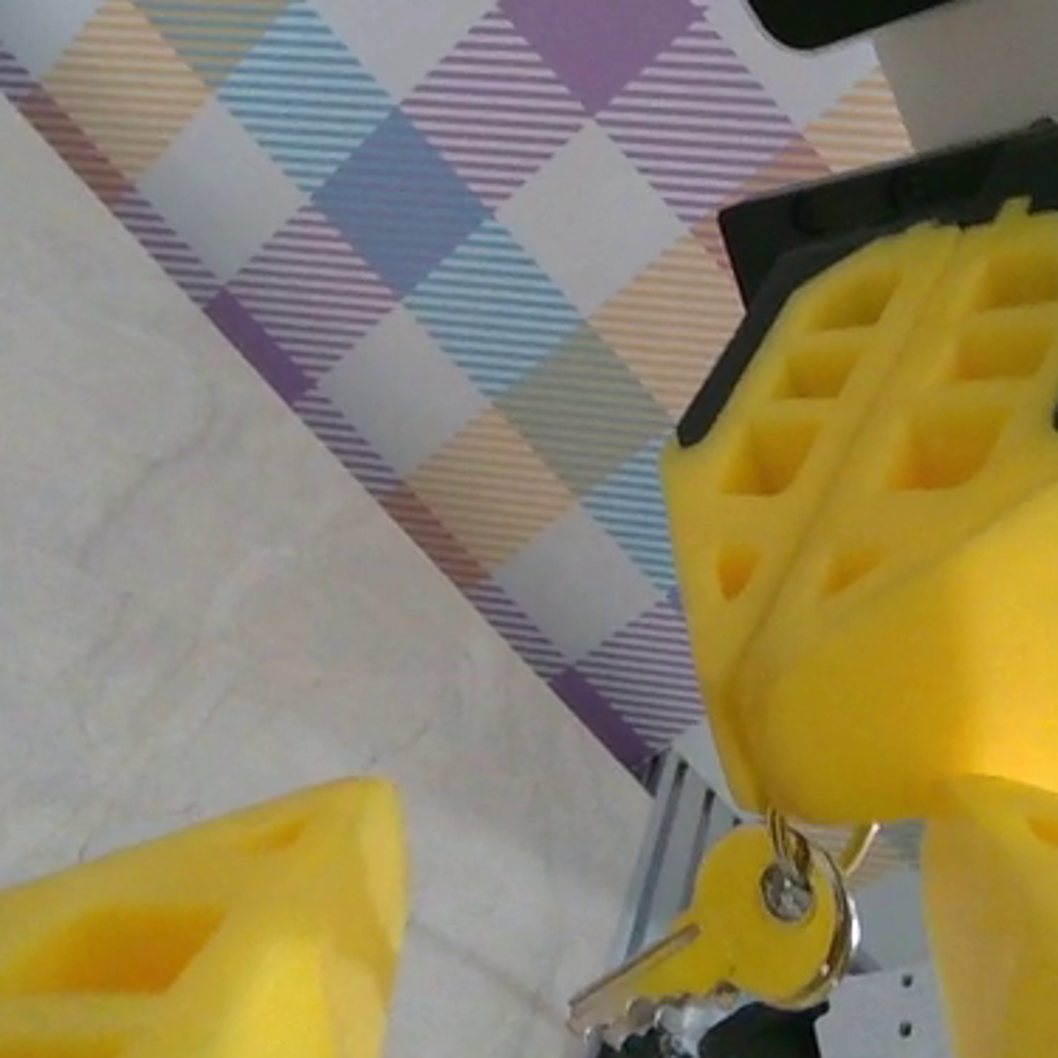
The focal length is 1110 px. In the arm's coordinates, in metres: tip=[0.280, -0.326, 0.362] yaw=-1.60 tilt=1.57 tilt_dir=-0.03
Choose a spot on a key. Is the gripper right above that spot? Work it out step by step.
Key: at (768, 935)
Where the gripper would land: (664, 834)
Error right in the picture ≈ 0.020 m
Error up in the picture ≈ 0.004 m
Picture right, in the arm's axes = (cos(yaw), sin(yaw)) = (cos(-1.60), sin(-1.60)) = (-0.029, -1.000)
Picture up, in the arm's axes = (-sin(yaw), cos(yaw)) = (1.000, -0.029)
Move = error right × picture right + error up × picture up = 0.020 × (-0.029, -1.000) + 0.004 × (1.000, -0.029) = (0.003, -0.020) m
Target = tip + move = (0.280, -0.326) + (0.003, -0.020) = (0.283, -0.346) m
Length of the move = √(0.003² + (-0.020)²) = 0.02022 m
Lined up (within 0.02 m)? 0.02022 ≥ 0.02, so no
